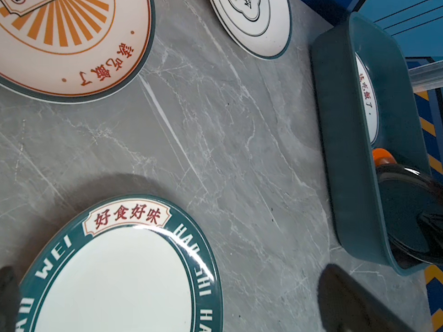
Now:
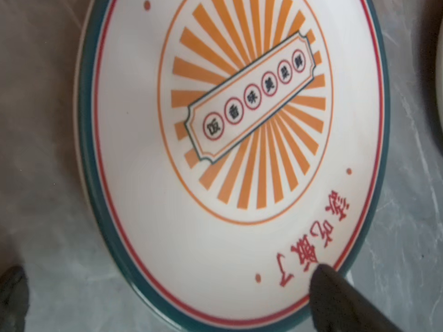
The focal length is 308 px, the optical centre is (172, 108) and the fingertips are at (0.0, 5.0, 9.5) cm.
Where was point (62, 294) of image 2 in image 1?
out of view
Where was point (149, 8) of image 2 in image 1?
out of view
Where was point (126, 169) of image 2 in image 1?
out of view
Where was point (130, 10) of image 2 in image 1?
out of view
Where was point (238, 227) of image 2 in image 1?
[47, 54]
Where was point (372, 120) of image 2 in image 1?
[143, 4]
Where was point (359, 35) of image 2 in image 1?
out of view
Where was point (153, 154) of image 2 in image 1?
out of view
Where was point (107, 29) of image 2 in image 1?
out of view
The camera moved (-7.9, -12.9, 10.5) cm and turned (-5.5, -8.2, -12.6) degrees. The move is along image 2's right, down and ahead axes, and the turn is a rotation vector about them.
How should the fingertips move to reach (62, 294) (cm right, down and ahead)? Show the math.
Same point in image 1: out of view, so can't triangulate
Estimated depth ≈ 10.5 cm
Right of the camera ≈ -3.7 cm
Down from the camera ≈ 5.9 cm
From the fingertips = (right, down, depth) - fingertips = (-3.7, 5.9, 10.5) - (0.0, 5.0, 9.5) = (-3.7, 0.9, 1.0) cm
Between the fingers? maybe
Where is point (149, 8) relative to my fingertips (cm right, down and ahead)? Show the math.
Same point in image 1: out of view, so can't triangulate
Estimated depth ≈ 11.4 cm
Right of the camera ≈ -0.8 cm
Down from the camera ≈ -3.5 cm
From the fingertips = (right, down, depth) - fingertips = (-0.8, -3.5, 11.4) - (0.0, 5.0, 9.5) = (-0.8, -8.5, 1.9) cm
Between the fingers? no
